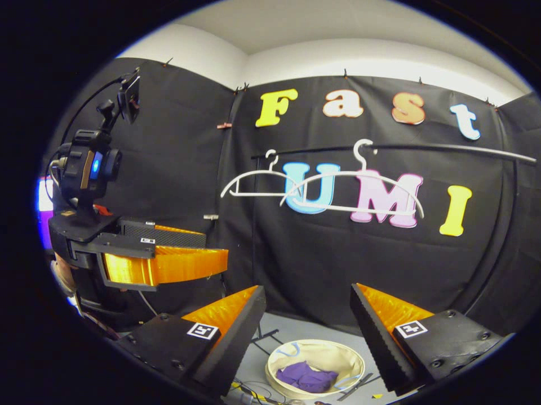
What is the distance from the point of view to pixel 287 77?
104.4cm

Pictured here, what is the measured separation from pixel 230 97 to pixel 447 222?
171.1cm

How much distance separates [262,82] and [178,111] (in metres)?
0.686

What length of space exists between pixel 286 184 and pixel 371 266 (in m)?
0.708

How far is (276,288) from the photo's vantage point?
1.150m

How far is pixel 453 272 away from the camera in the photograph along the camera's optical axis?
1.653 feet

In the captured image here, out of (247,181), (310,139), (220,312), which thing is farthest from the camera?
(247,181)

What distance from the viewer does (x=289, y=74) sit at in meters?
1.039

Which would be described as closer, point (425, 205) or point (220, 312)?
point (220, 312)

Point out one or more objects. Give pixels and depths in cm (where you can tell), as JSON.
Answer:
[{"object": "thin black upright post", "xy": [253, 225], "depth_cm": 113.4}, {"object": "rail", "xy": [470, 149]}, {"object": "hamper", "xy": [338, 355]}]

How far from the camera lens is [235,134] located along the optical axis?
46.83 inches

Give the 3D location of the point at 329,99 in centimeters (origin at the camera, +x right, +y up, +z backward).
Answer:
(31.1, 69.8, -86.8)

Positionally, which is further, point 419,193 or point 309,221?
point 309,221

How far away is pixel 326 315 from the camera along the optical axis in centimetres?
95.9

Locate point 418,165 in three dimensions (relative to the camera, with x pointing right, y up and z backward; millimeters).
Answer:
(703, 215, -640)

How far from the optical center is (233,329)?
0.253ft

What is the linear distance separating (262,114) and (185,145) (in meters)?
0.554

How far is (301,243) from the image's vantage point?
0.998 meters
